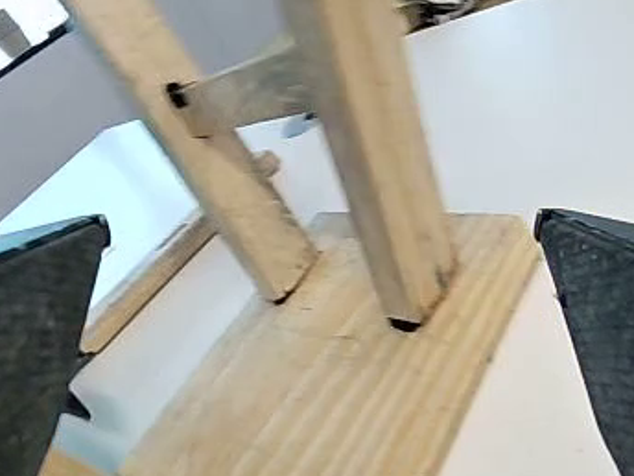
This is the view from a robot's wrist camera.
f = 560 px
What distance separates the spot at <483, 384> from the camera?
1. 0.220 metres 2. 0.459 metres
1
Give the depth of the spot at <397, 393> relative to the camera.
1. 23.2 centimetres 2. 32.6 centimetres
1
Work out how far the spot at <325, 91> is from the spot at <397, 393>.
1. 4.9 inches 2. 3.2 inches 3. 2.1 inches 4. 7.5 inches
1
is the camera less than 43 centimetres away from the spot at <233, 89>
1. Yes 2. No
1
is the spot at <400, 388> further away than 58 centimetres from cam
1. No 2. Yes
1
